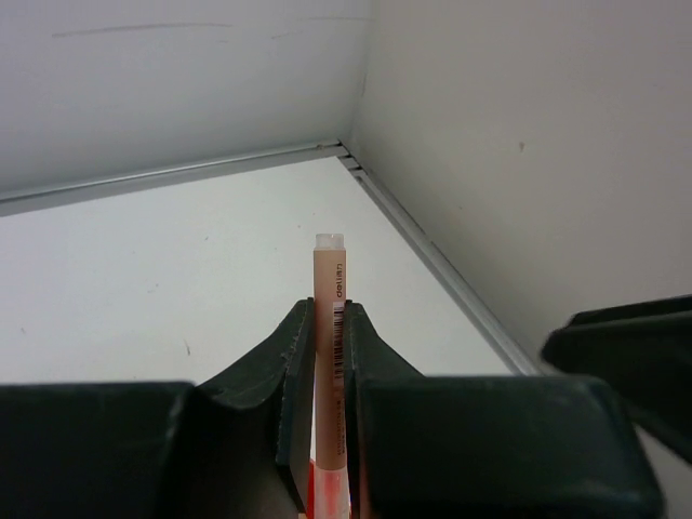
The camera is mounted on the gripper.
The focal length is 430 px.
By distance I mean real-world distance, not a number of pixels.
- Say how far the spot at x=495, y=249 is from the spot at x=563, y=27. Roughly is fine.
- 0.23 m.
- Could you estimate how far the spot at x=420, y=42 is from the camera? Roughly is fine.
- 0.50 m.
- The spot at x=495, y=249 is how far from the camera? Roughly is fine.
- 0.49 m.
- how far away is the spot at x=409, y=29 from the camera in this shot
Roughly is fine.
- 0.51 m.
- Estimate how far the spot at x=409, y=29 lies from the spot at x=589, y=107 in the physical scene. Roughly is fine.
- 0.25 m.
- At what distance from the camera does the spot at x=596, y=77 appear? Roughly is fine.
- 0.35 m.
- The spot at x=289, y=138: more than 0.3 m from the lens or not? (yes/no)
- Yes.
